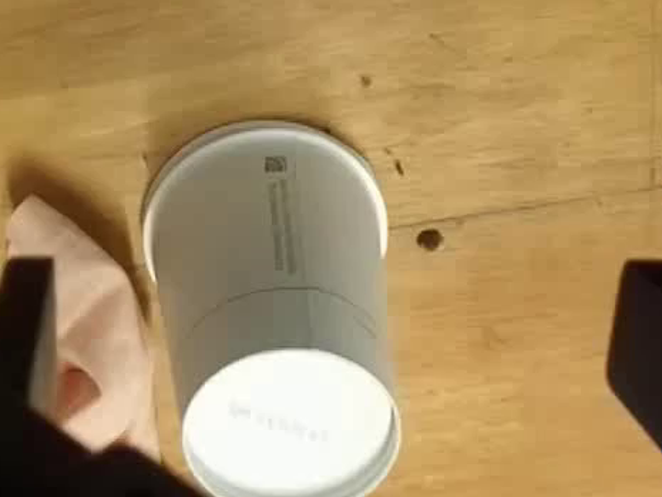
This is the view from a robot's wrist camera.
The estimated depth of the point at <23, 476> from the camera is 9.5 cm.
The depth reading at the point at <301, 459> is 31.0 cm.
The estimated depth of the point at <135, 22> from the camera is 34.9 cm.
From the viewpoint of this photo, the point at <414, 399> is 44.6 cm away.
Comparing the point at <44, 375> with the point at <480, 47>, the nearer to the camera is the point at <44, 375>.
